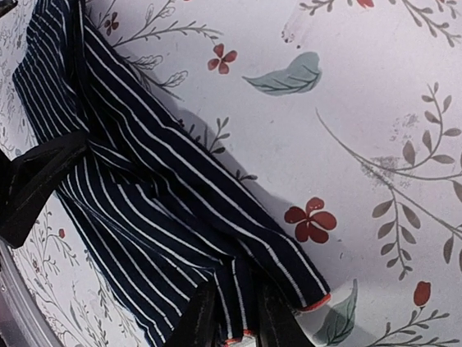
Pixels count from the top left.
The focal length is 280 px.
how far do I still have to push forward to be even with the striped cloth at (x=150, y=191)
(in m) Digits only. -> 0.035
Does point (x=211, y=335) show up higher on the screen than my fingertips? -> no
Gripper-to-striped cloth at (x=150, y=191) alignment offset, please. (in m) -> 0.037 left, then 0.021 up
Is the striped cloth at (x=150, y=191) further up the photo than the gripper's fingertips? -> yes
